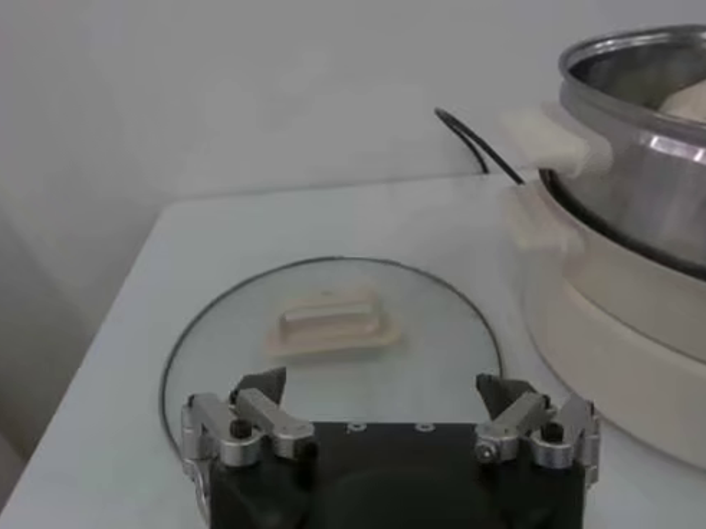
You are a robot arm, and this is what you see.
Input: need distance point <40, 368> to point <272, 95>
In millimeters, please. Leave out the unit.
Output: 597
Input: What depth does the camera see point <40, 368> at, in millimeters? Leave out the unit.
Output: 776
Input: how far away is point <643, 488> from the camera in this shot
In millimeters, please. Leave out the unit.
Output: 292
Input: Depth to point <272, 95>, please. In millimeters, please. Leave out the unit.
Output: 571
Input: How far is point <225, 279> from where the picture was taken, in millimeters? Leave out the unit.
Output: 490
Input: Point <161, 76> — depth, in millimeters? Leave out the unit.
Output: 549
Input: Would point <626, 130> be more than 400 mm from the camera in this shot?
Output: No.
